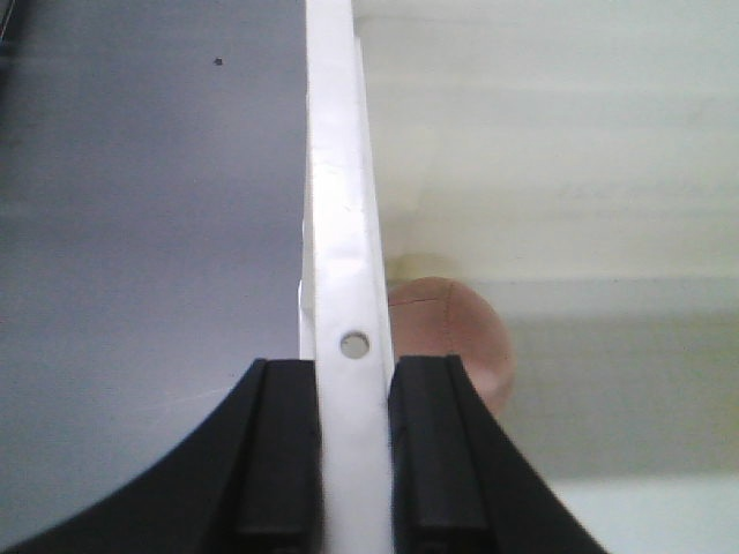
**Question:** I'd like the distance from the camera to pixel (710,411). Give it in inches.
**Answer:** 14.8 in

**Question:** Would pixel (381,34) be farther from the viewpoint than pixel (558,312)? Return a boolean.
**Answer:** false

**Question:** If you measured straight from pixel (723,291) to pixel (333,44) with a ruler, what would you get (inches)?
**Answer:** 17.8 in

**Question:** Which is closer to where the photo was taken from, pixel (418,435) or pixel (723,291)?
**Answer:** pixel (418,435)

